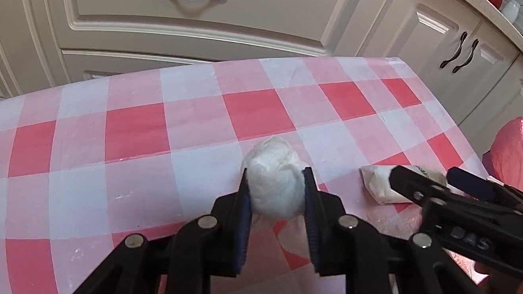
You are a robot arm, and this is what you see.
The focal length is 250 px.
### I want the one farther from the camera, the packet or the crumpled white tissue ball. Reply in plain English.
Of the two, the packet and the crumpled white tissue ball, the farther is the packet.

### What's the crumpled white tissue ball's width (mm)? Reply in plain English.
Measured across, the crumpled white tissue ball comes to 27 millimeters.

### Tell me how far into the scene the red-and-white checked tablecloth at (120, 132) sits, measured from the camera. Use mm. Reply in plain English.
The camera sees the red-and-white checked tablecloth at a depth of 176 millimeters.

